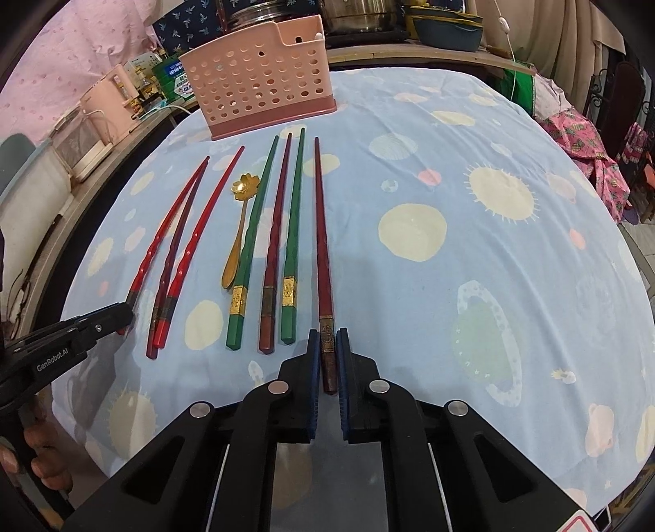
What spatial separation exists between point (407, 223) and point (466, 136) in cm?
15.0

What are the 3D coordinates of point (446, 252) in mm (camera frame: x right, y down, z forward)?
(72, -14, 145)

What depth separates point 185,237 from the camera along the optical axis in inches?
7.86

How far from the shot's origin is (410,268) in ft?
0.472

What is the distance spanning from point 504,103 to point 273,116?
1.166 ft

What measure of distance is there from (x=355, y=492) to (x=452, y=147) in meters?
0.270

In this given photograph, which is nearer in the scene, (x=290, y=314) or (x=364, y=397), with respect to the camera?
(x=364, y=397)

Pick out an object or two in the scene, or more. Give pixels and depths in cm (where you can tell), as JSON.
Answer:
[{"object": "gold flower-bowled spoon", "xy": [245, 186], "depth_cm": 20.9}, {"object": "blue bowl", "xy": [446, 29]}, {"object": "pink perforated utensil holder", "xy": [262, 82], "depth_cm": 23.8}]

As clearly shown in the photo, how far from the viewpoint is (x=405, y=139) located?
8.46 inches

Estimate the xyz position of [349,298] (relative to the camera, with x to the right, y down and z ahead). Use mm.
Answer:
(11, 13, 141)

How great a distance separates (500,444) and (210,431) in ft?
0.259

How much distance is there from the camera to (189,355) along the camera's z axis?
0.458 ft

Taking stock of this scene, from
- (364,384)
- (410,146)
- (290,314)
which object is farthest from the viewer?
(410,146)

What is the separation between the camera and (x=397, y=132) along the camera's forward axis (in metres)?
0.223

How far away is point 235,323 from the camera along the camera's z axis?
5.53 inches

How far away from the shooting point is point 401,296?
0.136 meters

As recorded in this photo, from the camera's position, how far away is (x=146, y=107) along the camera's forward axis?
0.630m

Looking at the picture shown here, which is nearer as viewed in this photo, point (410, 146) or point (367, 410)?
point (367, 410)
